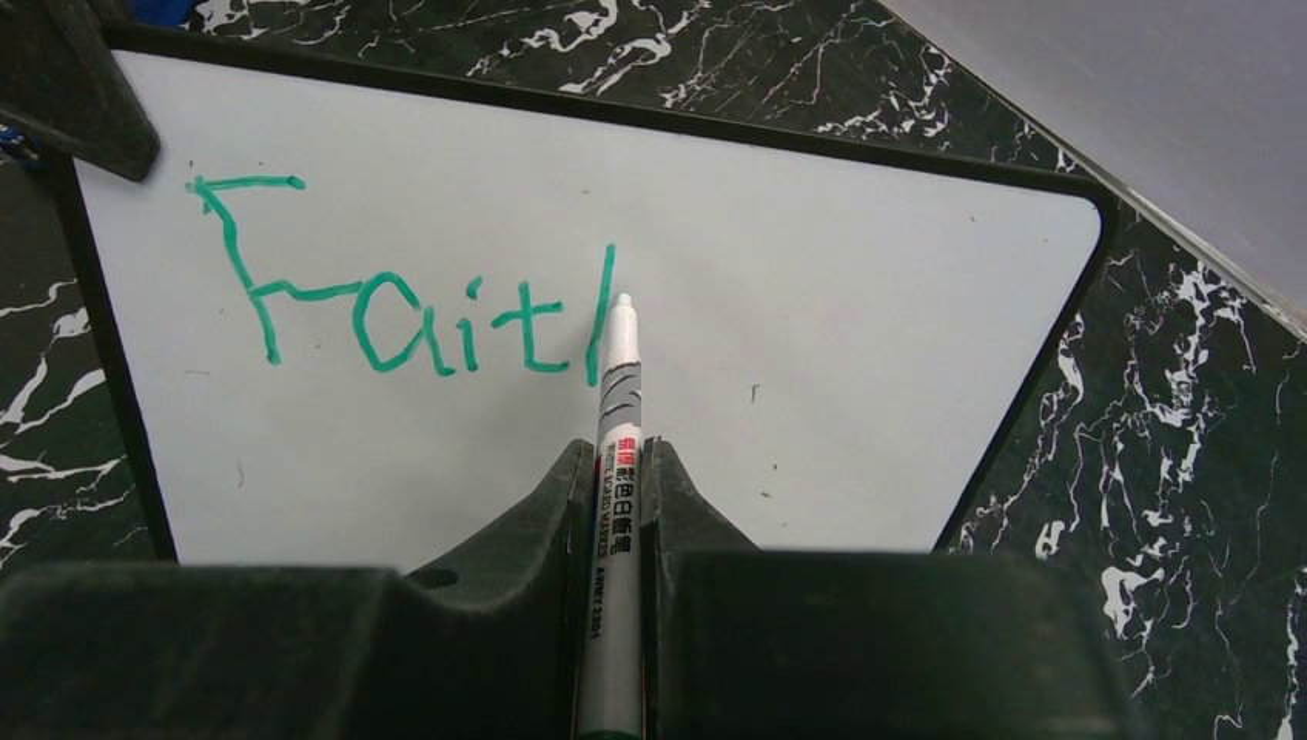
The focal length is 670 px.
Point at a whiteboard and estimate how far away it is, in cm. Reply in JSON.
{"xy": [851, 285], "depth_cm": 20.4}
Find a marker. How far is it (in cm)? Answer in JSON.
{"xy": [611, 705], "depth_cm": 8.9}
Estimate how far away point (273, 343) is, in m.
0.19
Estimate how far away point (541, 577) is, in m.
0.08
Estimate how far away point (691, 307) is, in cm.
20.0
